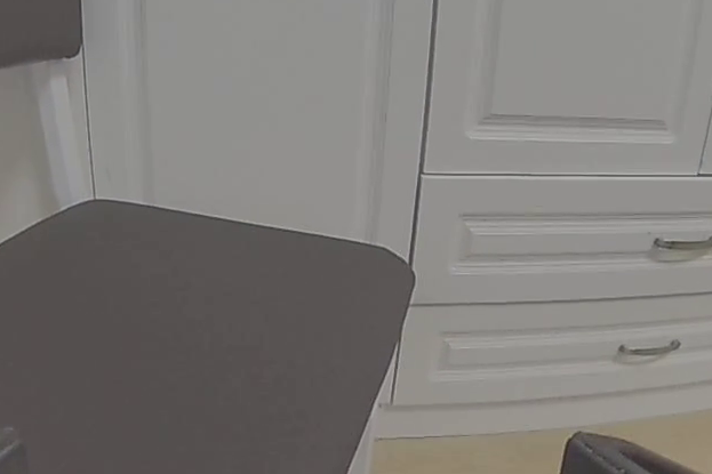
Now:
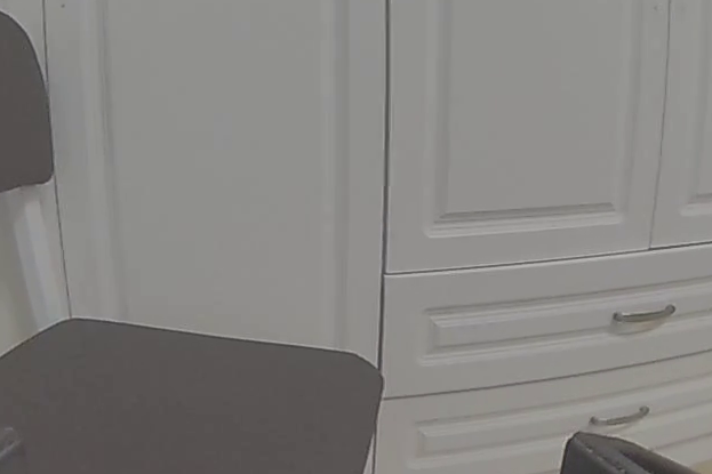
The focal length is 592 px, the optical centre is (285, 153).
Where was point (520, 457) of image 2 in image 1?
[545, 379]
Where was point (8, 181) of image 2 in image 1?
[34, 51]
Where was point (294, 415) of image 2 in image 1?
[319, 303]
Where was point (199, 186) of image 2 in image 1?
[233, 69]
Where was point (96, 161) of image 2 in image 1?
[127, 38]
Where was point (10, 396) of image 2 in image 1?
[25, 271]
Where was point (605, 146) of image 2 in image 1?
[661, 60]
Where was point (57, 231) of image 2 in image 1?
[83, 107]
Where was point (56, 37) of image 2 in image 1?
out of view
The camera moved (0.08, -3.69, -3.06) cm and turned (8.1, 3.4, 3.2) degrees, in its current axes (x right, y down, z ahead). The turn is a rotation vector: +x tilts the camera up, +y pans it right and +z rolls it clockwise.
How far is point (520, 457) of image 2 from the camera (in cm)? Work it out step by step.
Same point in image 1: (545, 379)
Lens distortion: too large to triangulate
Estimated depth ≈ 81.5 cm
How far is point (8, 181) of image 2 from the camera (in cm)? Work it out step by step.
Same point in image 1: (34, 51)
Lens distortion: too large to triangulate
Estimated depth ≈ 56.7 cm
